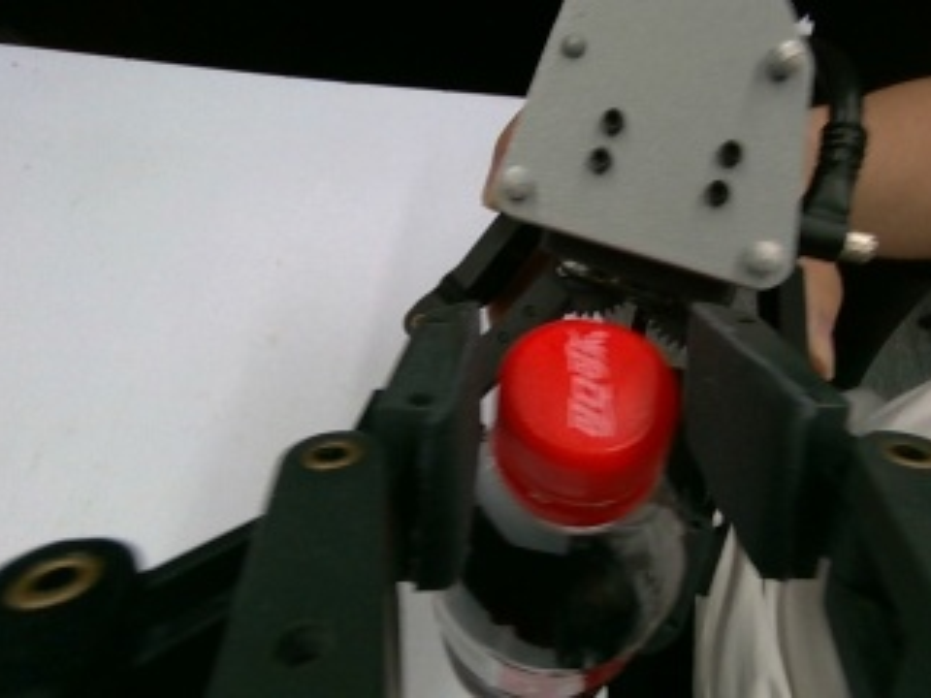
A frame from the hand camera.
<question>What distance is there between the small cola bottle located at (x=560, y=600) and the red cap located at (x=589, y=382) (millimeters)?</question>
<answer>Around 48 mm, point to point.</answer>
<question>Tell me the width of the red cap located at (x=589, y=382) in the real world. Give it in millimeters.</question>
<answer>It measures about 27 mm.</answer>
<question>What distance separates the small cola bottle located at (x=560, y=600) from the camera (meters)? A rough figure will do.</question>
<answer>Looks like 0.12 m.</answer>
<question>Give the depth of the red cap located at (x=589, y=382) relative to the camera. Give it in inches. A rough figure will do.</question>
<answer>About 4 in.</answer>
